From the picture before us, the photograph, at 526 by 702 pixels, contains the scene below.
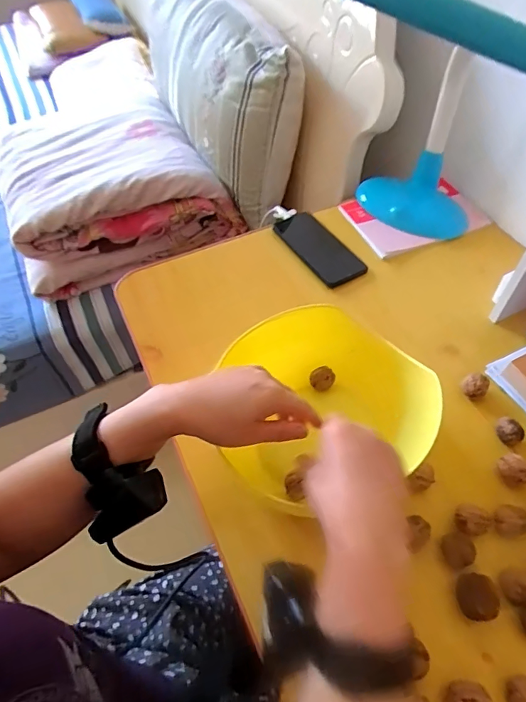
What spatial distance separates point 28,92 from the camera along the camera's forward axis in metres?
1.63

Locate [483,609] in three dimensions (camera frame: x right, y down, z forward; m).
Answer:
(0.188, 0.220, 0.365)

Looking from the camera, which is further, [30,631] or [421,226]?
[421,226]

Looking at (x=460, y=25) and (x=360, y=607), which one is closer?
(x=360, y=607)

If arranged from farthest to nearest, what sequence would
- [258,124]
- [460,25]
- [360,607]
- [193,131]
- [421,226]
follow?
[193,131] → [258,124] → [421,226] → [460,25] → [360,607]

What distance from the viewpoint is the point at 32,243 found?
853mm

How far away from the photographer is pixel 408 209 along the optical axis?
70.7cm

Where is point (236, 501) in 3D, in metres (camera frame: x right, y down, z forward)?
(-0.027, 0.157, 0.459)

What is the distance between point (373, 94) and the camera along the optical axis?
697 mm

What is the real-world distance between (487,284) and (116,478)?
0.61 metres

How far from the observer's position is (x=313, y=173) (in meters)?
0.85

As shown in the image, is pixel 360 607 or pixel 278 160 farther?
pixel 278 160

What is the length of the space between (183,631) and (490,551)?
1.164 ft

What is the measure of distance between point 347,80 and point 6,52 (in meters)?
1.70

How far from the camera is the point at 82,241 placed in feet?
2.91

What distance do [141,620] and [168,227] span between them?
0.71 m

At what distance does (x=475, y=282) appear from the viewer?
68.0cm

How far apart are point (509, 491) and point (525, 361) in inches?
6.04

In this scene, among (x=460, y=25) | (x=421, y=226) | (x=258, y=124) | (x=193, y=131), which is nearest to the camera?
(x=460, y=25)

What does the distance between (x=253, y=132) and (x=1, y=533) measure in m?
0.73

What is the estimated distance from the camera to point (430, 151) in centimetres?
68.0

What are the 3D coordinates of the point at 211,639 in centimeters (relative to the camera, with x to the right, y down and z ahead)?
(-6.2, 34.9, 53.3)

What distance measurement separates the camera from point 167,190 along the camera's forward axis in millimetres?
858
